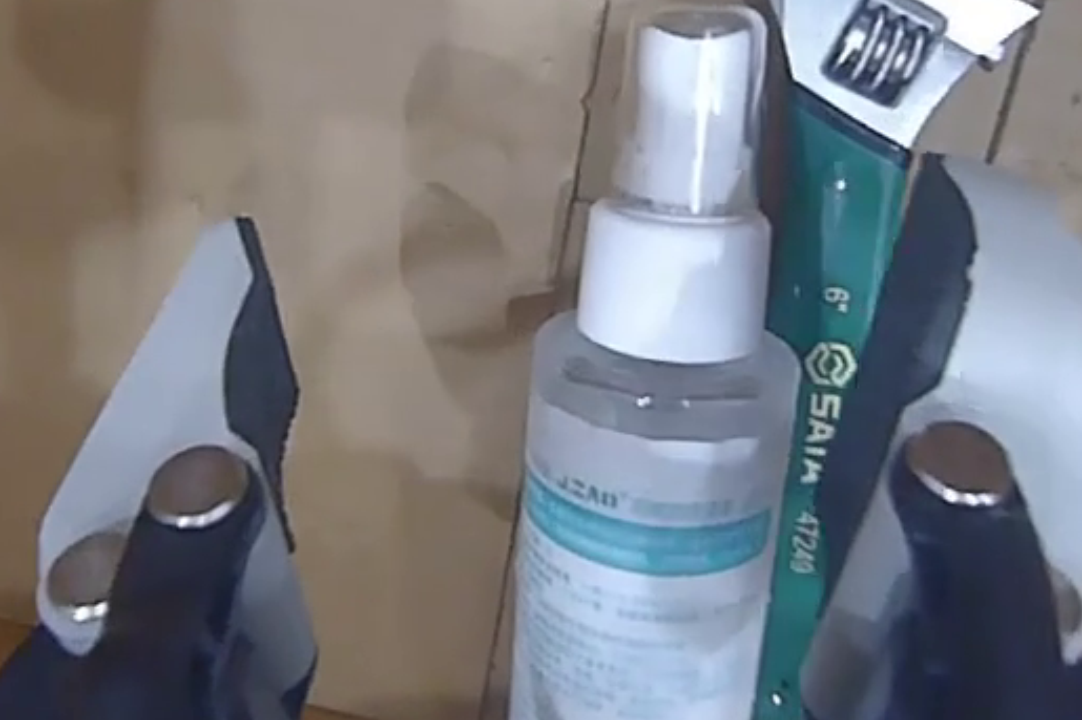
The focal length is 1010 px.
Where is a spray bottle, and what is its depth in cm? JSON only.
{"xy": [656, 443], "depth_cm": 12.1}
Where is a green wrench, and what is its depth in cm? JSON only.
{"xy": [881, 13], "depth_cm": 13.7}
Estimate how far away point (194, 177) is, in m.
0.168
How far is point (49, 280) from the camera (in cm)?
17.7
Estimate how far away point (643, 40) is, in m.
0.125
